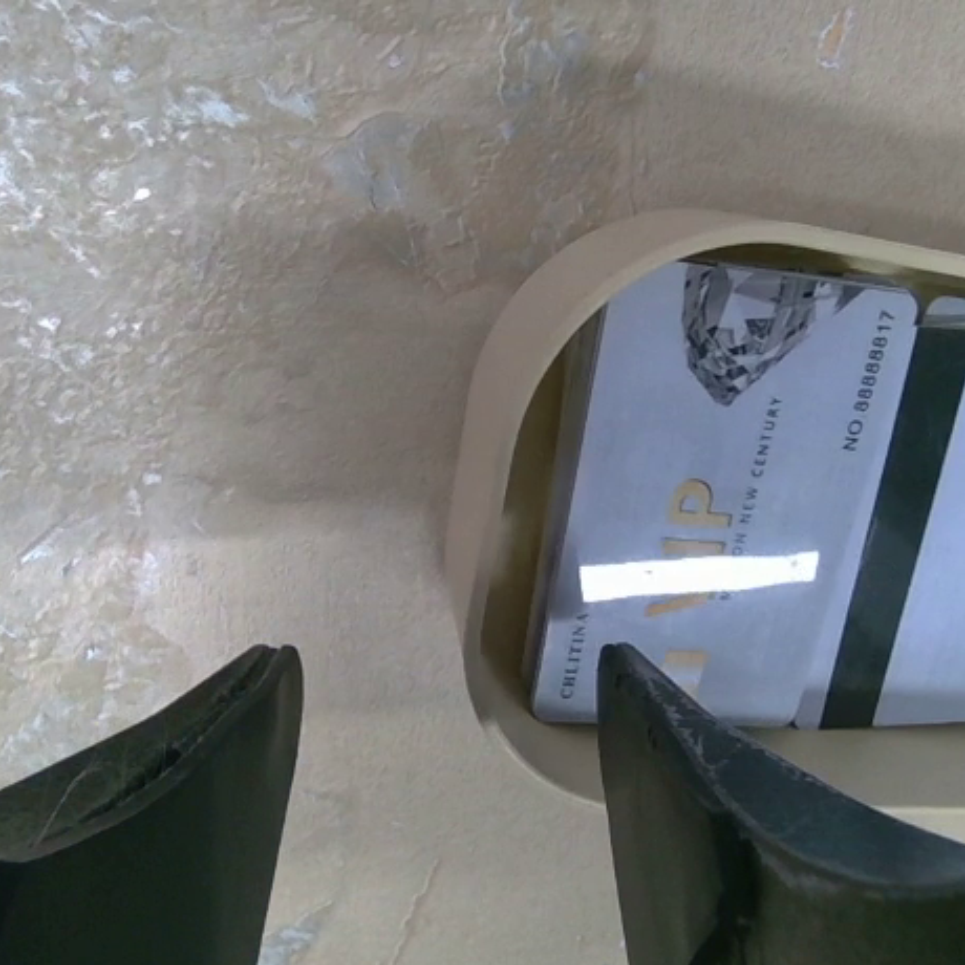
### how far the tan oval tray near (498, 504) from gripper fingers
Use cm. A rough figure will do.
3

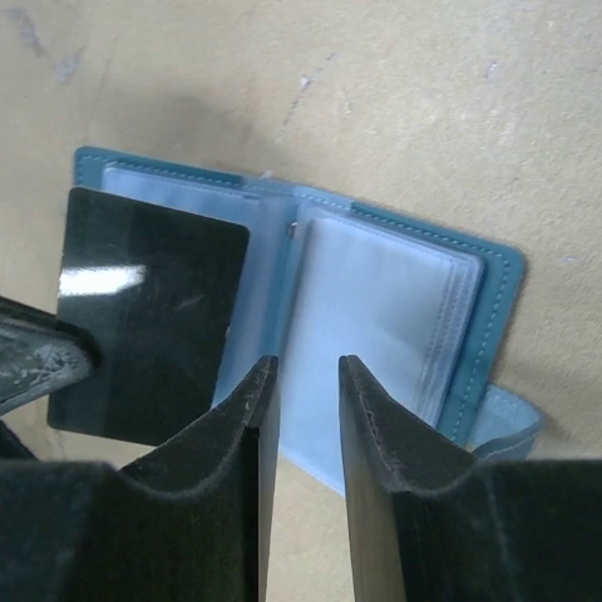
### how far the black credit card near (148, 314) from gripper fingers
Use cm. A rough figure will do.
6

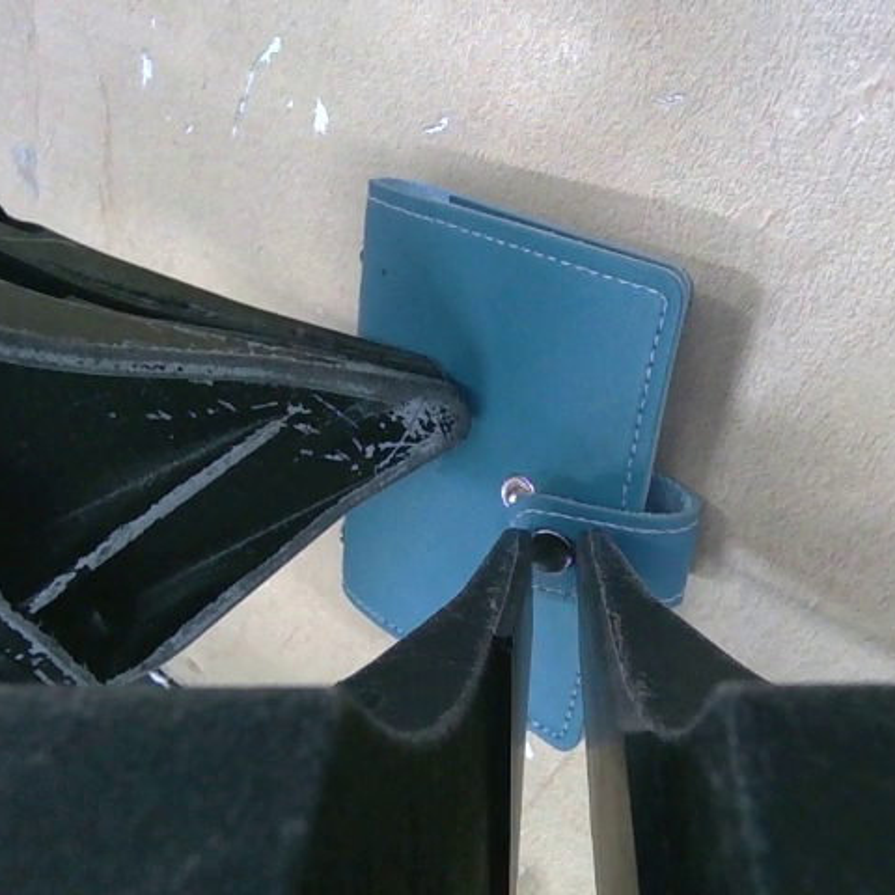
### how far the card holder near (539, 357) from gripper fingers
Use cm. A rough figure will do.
3

